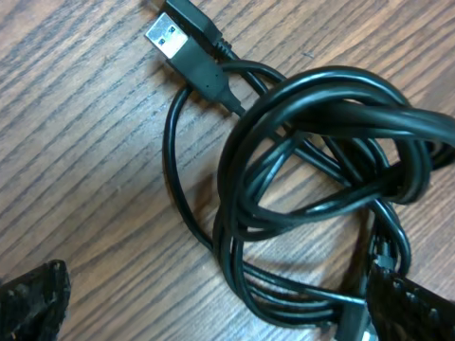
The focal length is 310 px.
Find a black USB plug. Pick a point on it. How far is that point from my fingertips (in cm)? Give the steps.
Where the fingertips would meet: at (221, 280), depth: about 9.5 cm
Black USB plug: at (191, 62), depth: about 12.5 cm
Ahead = object depth - fingertip depth = 12.5 - 9.5 = 3.0 cm
Right of the fingertips: about -1.2 cm
Down from the fingertips: about -7.8 cm
Straight-line distance = sqrt(ahead^2 + right^2 + down^2) = sqrt(3.0^2 + (-1.2)^2 + (-7.8)^2) = 8.4 cm
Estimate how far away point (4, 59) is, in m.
0.136
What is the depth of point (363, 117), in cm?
8.3
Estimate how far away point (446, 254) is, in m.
0.181
